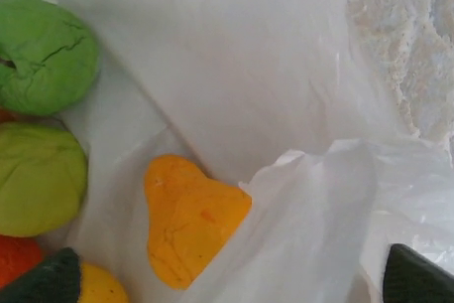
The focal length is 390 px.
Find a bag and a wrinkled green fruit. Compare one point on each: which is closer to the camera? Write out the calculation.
Bag: pixel (235, 66), depth: about 24.8 cm
Wrinkled green fruit: pixel (33, 52), depth: about 21.7 cm
Depths: 21.7 < 24.8
Closer to the camera: wrinkled green fruit
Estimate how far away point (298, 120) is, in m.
0.240
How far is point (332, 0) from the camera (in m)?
0.235
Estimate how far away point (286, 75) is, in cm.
24.0
